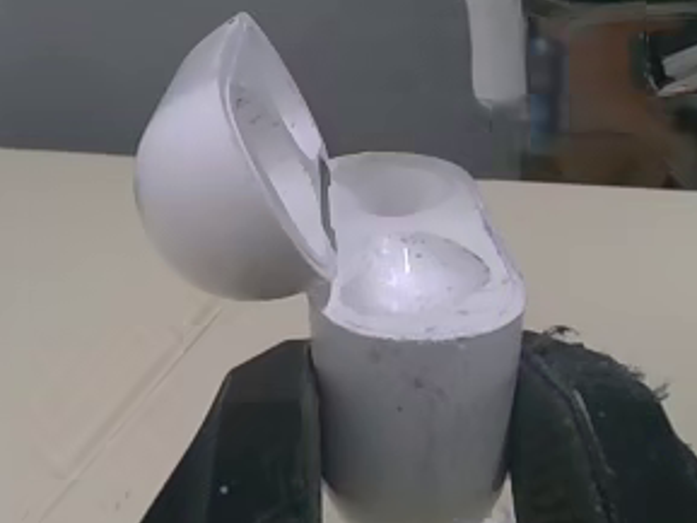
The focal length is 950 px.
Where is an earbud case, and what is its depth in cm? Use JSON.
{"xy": [403, 333], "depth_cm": 8.1}
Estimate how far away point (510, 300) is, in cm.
8.5
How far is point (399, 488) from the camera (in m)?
0.088
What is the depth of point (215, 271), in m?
0.088
